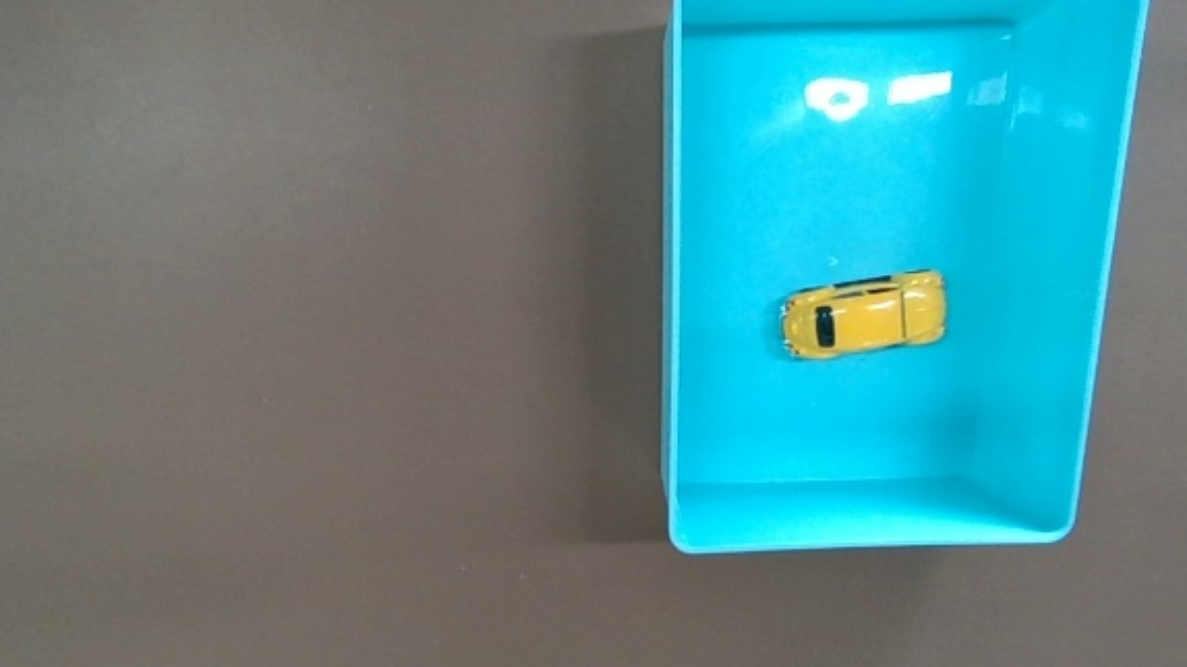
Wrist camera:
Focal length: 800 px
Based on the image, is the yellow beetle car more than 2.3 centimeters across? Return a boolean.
True
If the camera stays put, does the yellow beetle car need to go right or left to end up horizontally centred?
Left
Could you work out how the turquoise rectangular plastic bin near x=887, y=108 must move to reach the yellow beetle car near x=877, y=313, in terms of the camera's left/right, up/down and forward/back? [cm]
Left: 1.0 centimeters / down: 13.2 centimeters / back: 0.6 centimeters
